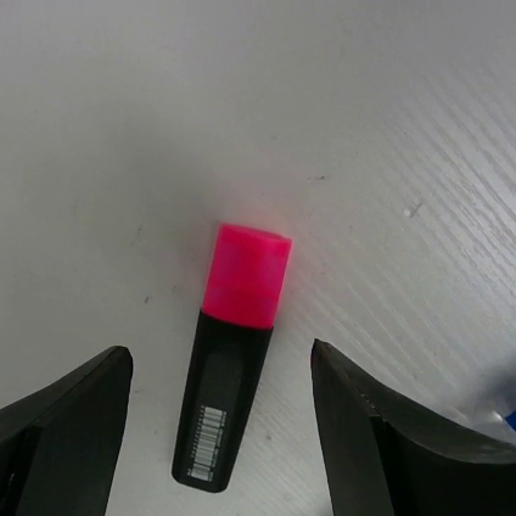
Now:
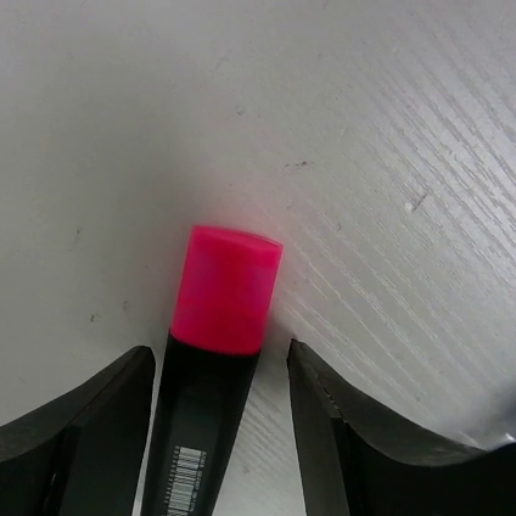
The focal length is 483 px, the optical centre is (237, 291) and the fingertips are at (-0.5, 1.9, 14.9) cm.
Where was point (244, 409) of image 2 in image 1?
[261, 375]
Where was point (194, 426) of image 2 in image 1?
[217, 388]
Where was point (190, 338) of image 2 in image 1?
[217, 313]
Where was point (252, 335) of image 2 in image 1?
[268, 311]
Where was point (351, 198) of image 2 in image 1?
[359, 206]
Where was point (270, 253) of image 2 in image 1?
[283, 246]
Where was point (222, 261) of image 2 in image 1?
[243, 251]
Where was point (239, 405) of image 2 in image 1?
[256, 371]
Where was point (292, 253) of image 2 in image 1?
[311, 250]
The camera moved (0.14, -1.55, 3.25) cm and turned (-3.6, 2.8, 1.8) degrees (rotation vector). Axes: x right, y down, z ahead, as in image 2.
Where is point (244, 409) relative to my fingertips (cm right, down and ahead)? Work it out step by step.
Match in image 1: (261, 375)
Lens distortion: small
Without the rotation = (261, 375) rotated by (3.6, -2.8, -1.8) degrees = (239, 344)
Disparity in y = 344 - 409 = -65 px
Pixels from centre = 344 - 291 = 53 px
Depth = (focal length · move down - pixels from centre · move ahead) / disparity = (483 · (-1.55) - 53 · 3.25) / (-65) = (-748.65 - 172.25) / (-65) = -920.9 / (-65) = 14.2 cm
Right of the camera = (x - centre x) · depth / focal length = (244 - 237) · 14.2 / 483 = 0.2 cm
Down from the camera = (y - centre y) · depth / focal length = (409 - 291) · 14.2 / 483 = 3.5 cm
Offset = (right, down, depth) - fingertips = (0.2, 3.5, 14.2) - (-0.5, 1.9, 14.9) = (0.7, 1.6, -0.7) cm
If I closed now, would that point be between the fingertips? yes
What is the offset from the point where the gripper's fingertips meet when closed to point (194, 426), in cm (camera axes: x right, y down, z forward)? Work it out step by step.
Match in image 1: (217, 388)
Lens distortion: small
Without the rotation = (217, 388) rotated by (3.6, -2.8, -1.8) degrees = (196, 358)
Disparity in y = 358 - 426 = -68 px
Pixels from centre = 358 - 291 = 67 px
Depth = (focal length · move down - pixels from centre · move ahead) / disparity = (483 · (-1.55) - 67 · 3.25) / (-68) = (-748.65 - 217.75) / (-68) = -966.4 / (-68) = 14.2 cm
Right of the camera = (x - centre x) · depth / focal length = (194 - 237) · 14.2 / 483 = -1.3 cm
Down from the camera = (y - centre y) · depth / focal length = (426 - 291) · 14.2 / 483 = 4.0 cm
Offset = (right, down, depth) - fingertips = (-1.3, 4.0, 14.2) - (-0.5, 1.9, 14.9) = (-0.8, 2.1, -0.7) cm
If I closed now, would that point be between the fingertips? yes
